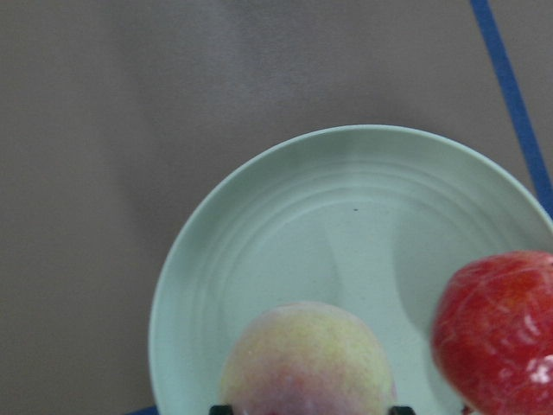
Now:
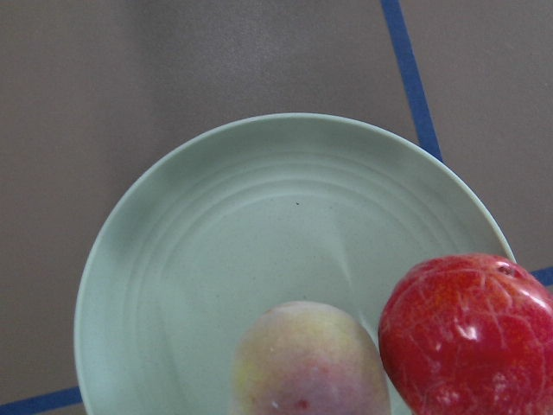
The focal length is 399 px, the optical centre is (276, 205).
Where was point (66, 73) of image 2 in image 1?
[175, 98]
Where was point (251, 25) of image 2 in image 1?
[345, 41]
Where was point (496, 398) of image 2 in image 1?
out of view
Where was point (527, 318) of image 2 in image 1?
out of view
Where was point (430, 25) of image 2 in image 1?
[518, 29]
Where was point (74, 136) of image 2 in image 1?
[186, 156]
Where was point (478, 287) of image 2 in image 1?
moved
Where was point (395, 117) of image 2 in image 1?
[491, 118]
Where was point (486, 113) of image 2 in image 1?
out of view
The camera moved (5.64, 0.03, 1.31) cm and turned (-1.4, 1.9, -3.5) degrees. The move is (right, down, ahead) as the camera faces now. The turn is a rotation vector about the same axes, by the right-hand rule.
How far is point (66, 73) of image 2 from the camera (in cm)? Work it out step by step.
Same point in image 1: (175, 98)
Lens distortion: small
With the camera's turn undone = (175, 98) rotated by (1.4, -1.9, 3.5) degrees = (167, 80)
Shift in x = 167 - 66 = 101 px
Pixels from centre = 167 - 276 = -109 px
Depth = (focal length * move right - pixels from centre * move ahead) / shift = (399 * 5.64 - (-109) * 1.31) / 101 = (2250.36 - (-142.79)) / 101 = 2393.15 / 101 = 23.7 cm
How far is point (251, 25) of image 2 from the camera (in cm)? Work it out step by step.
Same point in image 1: (345, 41)
Lens distortion: small
With the camera's turn undone = (345, 41) rotated by (1.4, -1.9, 3.5) degrees = (342, 35)
Shift in x = 342 - 251 = 91 px
Pixels from centre = 342 - 276 = 66 px
Depth = (focal length * move right - pixels from centre * move ahead) / shift = (399 * 5.64 - 66 * 1.31) / 91 = (2250.36 - 86.46) / 91 = 2163.9 / 91 = 23.8 cm
